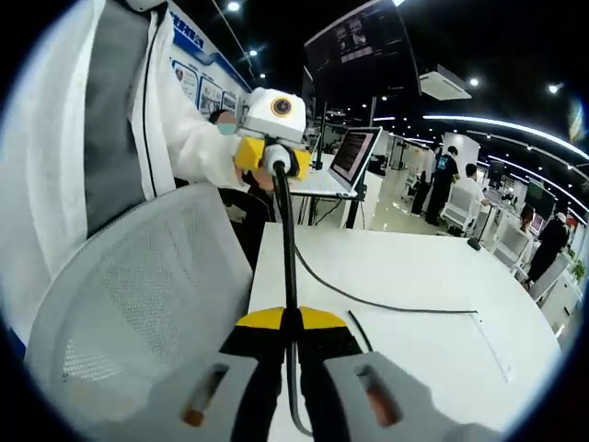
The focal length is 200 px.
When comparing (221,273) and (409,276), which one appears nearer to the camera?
(221,273)

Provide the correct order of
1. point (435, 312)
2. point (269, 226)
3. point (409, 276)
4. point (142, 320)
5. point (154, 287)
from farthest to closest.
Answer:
1. point (269, 226)
2. point (409, 276)
3. point (435, 312)
4. point (154, 287)
5. point (142, 320)

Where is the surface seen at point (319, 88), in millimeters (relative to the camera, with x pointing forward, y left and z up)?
(790, -122, 654)

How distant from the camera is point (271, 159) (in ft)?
0.438

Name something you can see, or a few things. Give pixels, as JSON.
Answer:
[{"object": "cable", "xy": [289, 250]}]

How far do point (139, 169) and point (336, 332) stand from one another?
292mm

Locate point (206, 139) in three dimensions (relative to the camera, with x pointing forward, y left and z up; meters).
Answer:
(0.291, 0.154, 0.142)

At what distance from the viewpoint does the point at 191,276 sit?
264mm

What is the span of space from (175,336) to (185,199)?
212 millimetres

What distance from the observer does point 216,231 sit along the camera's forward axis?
348 mm

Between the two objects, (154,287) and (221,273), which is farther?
(221,273)

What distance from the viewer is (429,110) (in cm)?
355.1

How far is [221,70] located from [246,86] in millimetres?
1414

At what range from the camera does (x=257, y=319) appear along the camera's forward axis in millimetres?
88

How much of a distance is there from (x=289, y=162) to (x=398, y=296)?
0.434m

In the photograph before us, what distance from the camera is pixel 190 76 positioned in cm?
157.7

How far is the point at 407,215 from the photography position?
10.517 feet

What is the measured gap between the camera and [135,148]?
0.184 meters
